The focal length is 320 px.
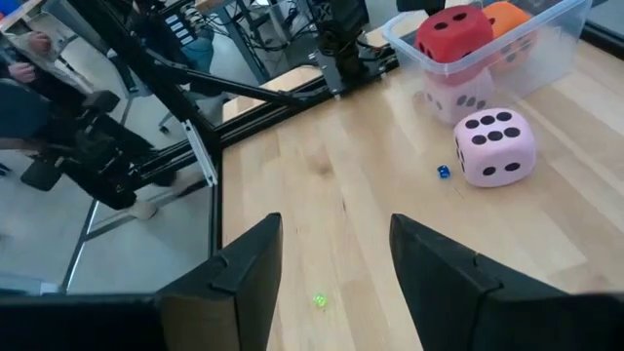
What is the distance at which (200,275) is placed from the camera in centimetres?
6.4

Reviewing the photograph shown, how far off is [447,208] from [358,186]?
14.4cm

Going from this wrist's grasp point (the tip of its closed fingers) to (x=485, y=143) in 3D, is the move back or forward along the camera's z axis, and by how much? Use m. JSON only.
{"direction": "forward", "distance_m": 0.287}

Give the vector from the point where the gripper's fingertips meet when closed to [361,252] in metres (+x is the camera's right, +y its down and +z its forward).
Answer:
(0.064, 0.095, 0.349)

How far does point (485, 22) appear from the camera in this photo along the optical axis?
0.41 m

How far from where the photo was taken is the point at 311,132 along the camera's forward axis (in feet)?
2.18

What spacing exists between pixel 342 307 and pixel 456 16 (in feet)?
1.40

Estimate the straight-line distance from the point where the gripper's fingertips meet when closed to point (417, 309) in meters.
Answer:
0.04

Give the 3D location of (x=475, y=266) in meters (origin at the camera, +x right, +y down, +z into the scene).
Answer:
(0.036, 0.020, 0.068)

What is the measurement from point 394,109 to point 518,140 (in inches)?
10.18

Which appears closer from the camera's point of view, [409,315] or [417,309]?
[417,309]

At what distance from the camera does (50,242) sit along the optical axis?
2.36m

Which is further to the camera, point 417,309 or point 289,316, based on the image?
point 289,316

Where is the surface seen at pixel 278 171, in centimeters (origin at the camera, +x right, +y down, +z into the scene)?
(-6.3, -0.5, 63.4)

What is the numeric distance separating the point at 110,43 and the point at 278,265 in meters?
0.61

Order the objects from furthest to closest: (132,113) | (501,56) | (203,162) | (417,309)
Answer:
(132,113)
(203,162)
(501,56)
(417,309)

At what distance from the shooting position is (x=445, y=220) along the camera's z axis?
437 mm

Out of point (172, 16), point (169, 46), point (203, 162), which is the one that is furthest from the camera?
point (169, 46)

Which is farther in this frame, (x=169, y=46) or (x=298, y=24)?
(x=298, y=24)

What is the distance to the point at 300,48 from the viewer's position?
2.23 meters

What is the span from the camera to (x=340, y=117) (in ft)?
2.15

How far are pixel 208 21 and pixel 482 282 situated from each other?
2.12m

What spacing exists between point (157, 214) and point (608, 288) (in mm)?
2149

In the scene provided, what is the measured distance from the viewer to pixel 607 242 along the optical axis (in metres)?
0.35

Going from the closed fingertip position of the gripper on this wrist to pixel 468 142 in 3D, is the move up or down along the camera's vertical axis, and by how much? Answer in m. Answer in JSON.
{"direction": "up", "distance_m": 0.058}

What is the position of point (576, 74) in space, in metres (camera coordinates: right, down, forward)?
(0.423, -0.156, 0.497)

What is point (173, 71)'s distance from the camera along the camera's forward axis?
604 mm
